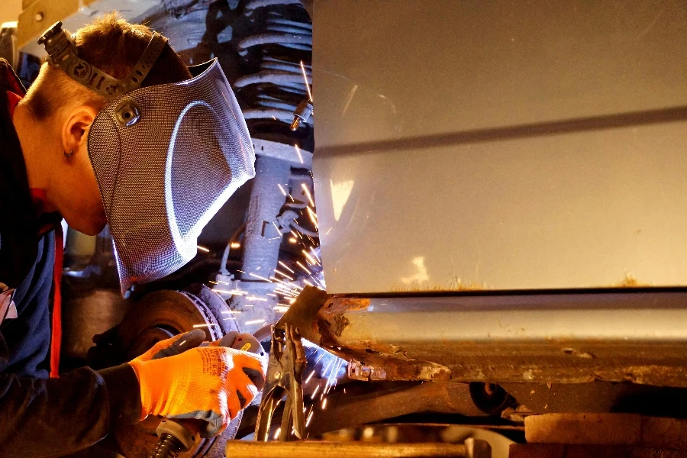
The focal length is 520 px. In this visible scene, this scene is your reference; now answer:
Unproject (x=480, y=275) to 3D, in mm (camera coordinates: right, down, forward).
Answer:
(272, 92, 1028)

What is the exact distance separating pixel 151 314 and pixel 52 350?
0.52 meters

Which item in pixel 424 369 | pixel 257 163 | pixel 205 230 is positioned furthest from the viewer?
pixel 205 230

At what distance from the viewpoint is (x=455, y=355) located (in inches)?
43.6

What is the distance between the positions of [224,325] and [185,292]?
0.24m

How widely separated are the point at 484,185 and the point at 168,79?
110 cm

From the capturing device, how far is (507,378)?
1149 mm

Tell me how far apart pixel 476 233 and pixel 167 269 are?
115 cm

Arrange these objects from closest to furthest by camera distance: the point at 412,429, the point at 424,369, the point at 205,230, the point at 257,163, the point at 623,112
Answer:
the point at 623,112 < the point at 424,369 < the point at 412,429 < the point at 257,163 < the point at 205,230

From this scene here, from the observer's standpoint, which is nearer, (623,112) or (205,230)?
(623,112)

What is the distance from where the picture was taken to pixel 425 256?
1072mm

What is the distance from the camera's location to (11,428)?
1598 millimetres

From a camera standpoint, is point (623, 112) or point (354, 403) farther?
point (354, 403)

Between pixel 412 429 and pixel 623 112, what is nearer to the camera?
pixel 623 112

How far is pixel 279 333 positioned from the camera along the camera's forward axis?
1.26 m

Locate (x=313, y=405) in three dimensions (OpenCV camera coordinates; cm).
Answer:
(-11, 64, 188)

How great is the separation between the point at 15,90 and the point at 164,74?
2.08ft

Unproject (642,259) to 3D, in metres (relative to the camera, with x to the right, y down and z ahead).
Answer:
(0.53, 0.05, 0.91)

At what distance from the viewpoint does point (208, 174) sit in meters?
1.67

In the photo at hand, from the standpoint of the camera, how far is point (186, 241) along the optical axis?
174 centimetres

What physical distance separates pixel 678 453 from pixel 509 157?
69 centimetres

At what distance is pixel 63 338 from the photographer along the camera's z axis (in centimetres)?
284

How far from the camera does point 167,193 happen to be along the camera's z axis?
5.15 ft
